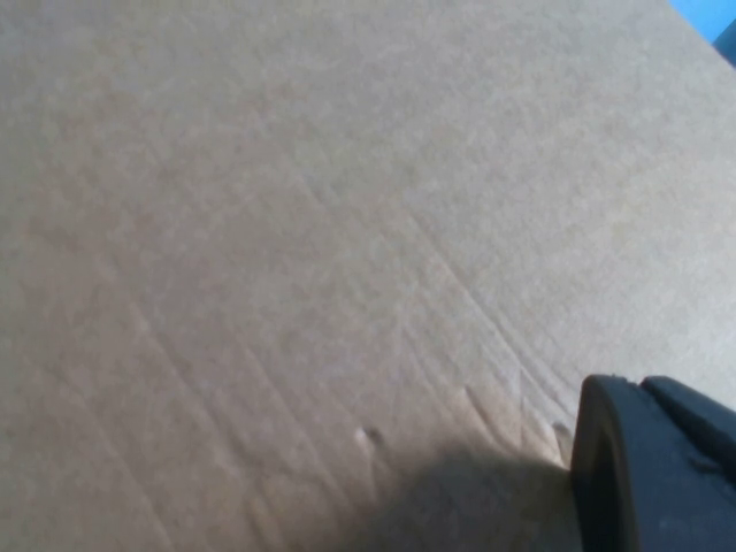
What's the camera's distance to the surface at (390, 266)?
a. 9.4 centimetres b. 99.9 centimetres c. 20.7 centimetres d. 45.5 centimetres
a
Which object has the greater depth, the surface at (557, 81) or the surface at (20, 229)?
a. the surface at (557, 81) b. the surface at (20, 229)
a
What depth would a depth sensor at the camera report for the surface at (222, 85)?
a. 10.1 centimetres b. 4.9 centimetres
a
Determine whether the surface at (650, 193) is positioned at a distance of less than 8 centimetres from the camera.
a. No b. Yes
a
please estimate depth for the surface at (396, 182)
a. 5.9 centimetres b. 10.4 centimetres c. 32.4 centimetres d. 18.3 centimetres
b
Can you estimate how far the surface at (650, 193) is from the surface at (222, 85)?
a. 5.1 centimetres b. 11.8 centimetres c. 18.0 centimetres d. 7.8 centimetres
d
Tell me how far into the scene the surface at (719, 312) sits, measured from the camera.
a. 3.5 centimetres b. 21.0 centimetres c. 11.6 centimetres d. 6.4 centimetres
c
